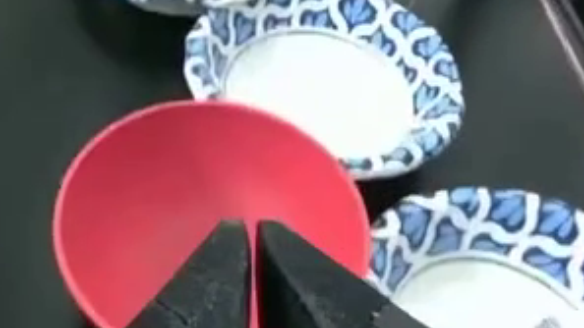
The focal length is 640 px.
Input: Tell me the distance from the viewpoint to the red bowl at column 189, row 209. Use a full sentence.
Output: The camera is separated from the red bowl at column 189, row 209 by 36.2 centimetres.
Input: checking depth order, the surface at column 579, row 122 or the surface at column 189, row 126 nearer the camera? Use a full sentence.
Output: Of the surface at column 189, row 126 and the surface at column 579, row 122, the one nearer the lens is the surface at column 189, row 126.
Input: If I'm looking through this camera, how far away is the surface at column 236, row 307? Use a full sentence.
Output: Along the camera's viewing axis, the surface at column 236, row 307 is 7.4 centimetres out.
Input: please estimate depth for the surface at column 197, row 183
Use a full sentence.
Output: In this image, the depth of the surface at column 197, row 183 is roughly 36.0 centimetres.
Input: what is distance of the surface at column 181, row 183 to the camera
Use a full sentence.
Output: The surface at column 181, row 183 sits 35.7 centimetres from the camera.
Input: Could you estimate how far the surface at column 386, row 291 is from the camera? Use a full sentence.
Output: From the lens, the surface at column 386, row 291 is about 35.0 centimetres away.
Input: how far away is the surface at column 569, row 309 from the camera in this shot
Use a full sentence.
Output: The surface at column 569, row 309 sits 39.2 centimetres from the camera.
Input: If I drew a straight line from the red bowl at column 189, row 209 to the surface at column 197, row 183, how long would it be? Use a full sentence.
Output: Taking depth into account, the red bowl at column 189, row 209 and the surface at column 197, row 183 are 1.6 centimetres apart.
